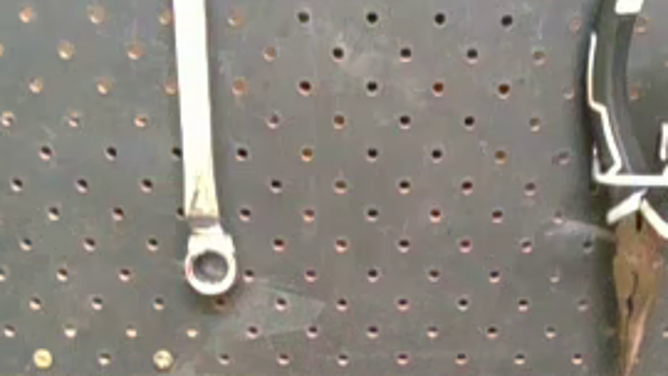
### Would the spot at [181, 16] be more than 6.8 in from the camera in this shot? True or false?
true

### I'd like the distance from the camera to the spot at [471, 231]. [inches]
13.0 in

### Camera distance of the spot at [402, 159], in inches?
12.8 in

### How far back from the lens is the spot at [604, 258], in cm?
32.9 cm

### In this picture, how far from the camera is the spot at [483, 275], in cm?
33.5 cm

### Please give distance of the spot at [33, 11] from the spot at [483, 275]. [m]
0.204 m

